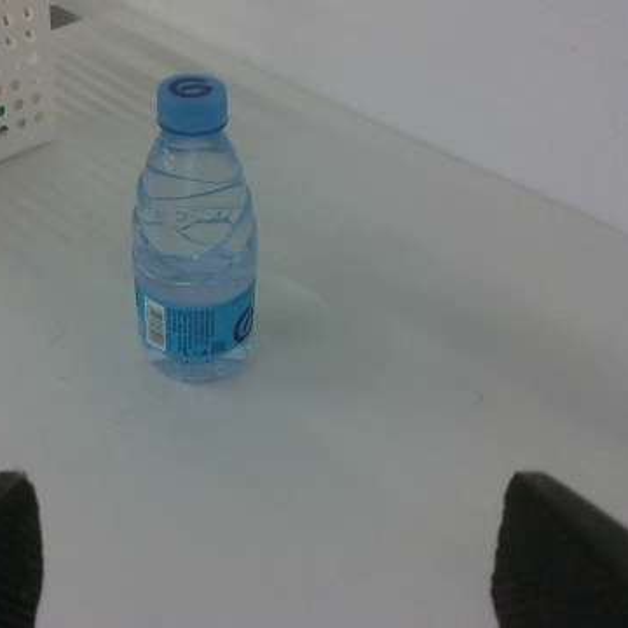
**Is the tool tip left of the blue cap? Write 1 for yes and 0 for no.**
0

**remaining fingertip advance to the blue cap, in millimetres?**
255 mm

